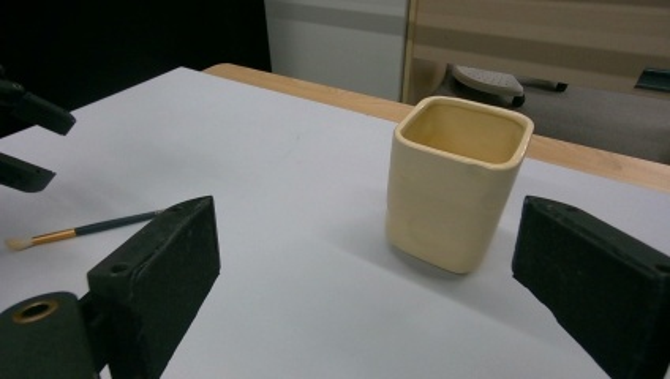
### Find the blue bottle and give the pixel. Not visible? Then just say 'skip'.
skip

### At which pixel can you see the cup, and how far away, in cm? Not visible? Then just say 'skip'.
[459, 185], 21.4 cm

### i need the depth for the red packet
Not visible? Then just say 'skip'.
skip

